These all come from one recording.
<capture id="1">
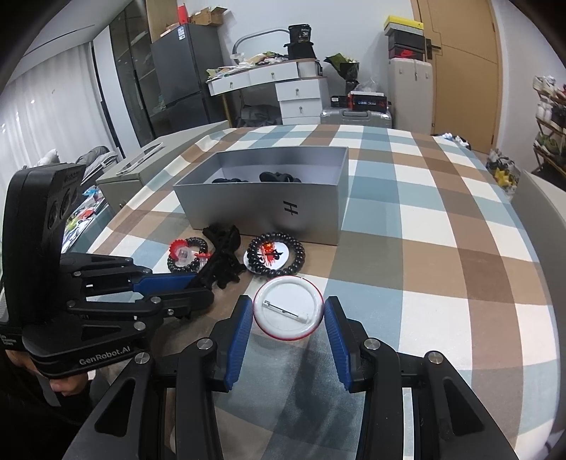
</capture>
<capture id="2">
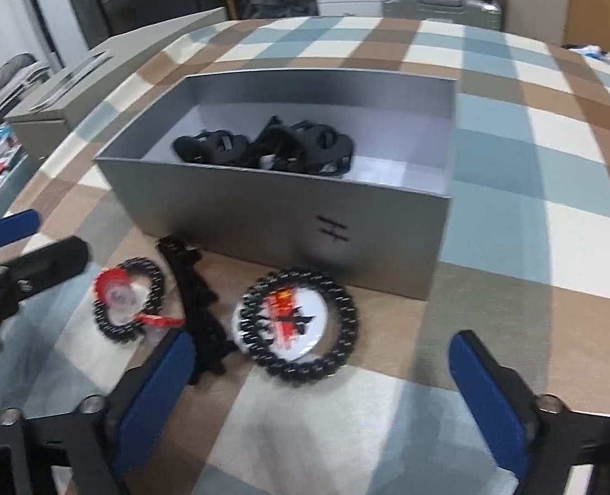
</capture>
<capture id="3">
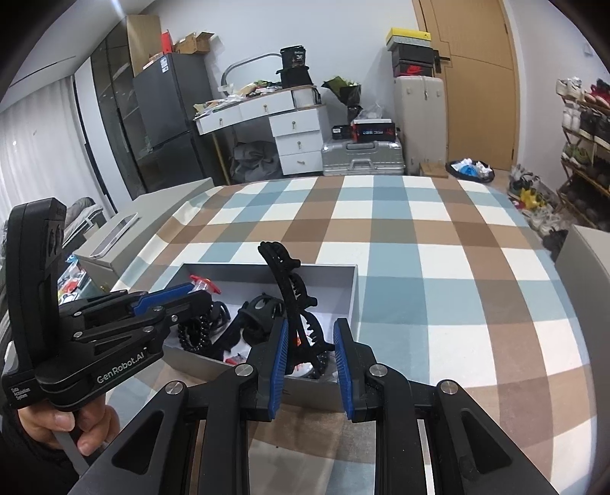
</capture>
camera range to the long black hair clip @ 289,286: 0.139 m
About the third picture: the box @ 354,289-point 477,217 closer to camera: the box @ 354,289
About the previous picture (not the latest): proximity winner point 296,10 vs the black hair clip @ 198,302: the black hair clip @ 198,302
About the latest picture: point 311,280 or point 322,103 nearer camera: point 311,280
